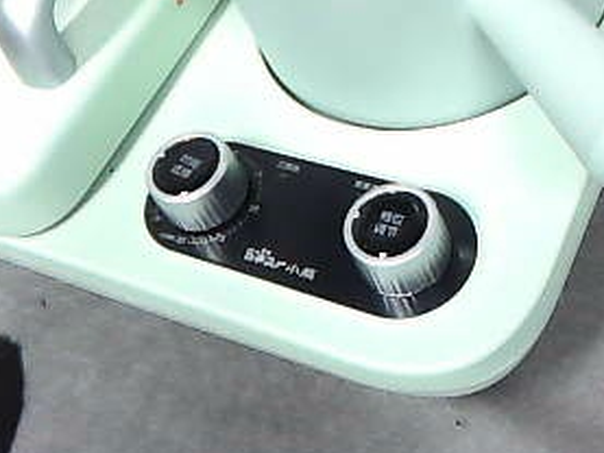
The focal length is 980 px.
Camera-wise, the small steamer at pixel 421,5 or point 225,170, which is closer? the small steamer at pixel 421,5
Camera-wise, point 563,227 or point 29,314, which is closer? point 563,227
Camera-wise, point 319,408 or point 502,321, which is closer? point 502,321
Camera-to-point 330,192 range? 36 cm
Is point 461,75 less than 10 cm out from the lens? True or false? false
